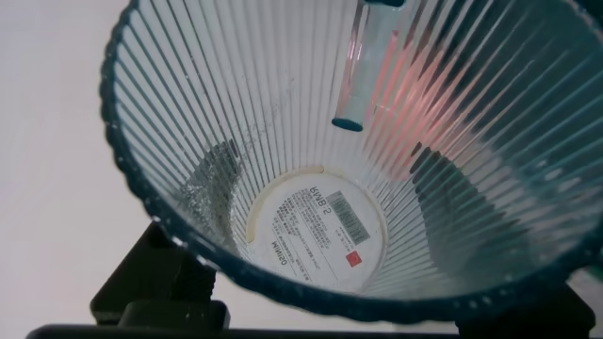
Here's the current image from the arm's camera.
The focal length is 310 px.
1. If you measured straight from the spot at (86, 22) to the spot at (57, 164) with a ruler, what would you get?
16.2 centimeters
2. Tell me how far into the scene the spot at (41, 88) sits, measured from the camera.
32.4 centimeters
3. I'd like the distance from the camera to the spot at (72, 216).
30.3 centimeters
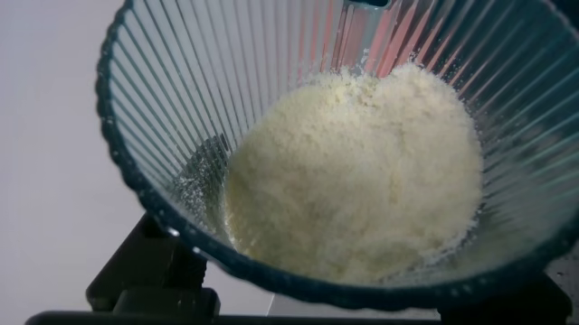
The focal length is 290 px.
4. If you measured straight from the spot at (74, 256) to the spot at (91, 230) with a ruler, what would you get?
2.9 centimeters
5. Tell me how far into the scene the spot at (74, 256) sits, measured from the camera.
28.2 centimeters
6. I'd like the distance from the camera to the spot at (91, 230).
28.6 centimeters
